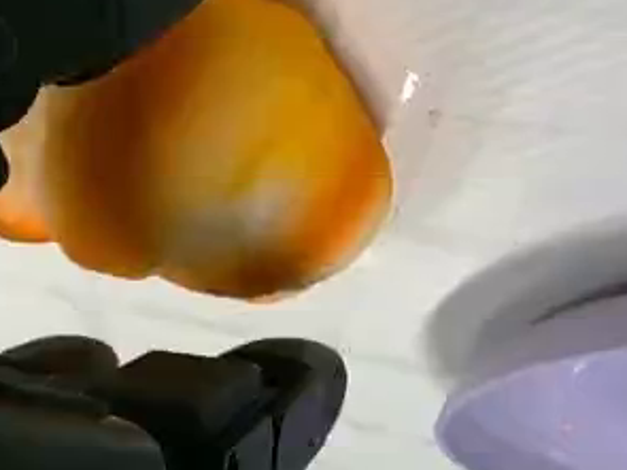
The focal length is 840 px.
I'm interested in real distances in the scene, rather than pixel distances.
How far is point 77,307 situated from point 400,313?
116 millimetres

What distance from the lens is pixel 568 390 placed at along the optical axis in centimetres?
28.1

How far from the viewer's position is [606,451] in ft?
1.014

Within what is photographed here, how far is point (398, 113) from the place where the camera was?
0.178m

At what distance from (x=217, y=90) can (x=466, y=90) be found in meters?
0.055

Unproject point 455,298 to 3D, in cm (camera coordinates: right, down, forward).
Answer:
(3.9, 1.8, 24.4)

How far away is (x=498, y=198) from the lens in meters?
0.200

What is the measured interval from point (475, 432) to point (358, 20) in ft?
0.574

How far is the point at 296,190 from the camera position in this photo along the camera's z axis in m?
0.149

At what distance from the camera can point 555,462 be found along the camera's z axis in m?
0.310

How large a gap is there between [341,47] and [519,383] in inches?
5.98

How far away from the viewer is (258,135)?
143mm

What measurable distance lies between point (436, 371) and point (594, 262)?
8.8 centimetres

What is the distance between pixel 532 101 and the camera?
17.1 cm

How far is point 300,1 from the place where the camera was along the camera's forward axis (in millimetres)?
155

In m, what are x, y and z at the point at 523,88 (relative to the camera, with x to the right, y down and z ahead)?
(0.039, -0.028, 0.168)

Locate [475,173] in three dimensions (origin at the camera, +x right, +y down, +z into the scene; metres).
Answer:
(0.035, -0.014, 0.193)
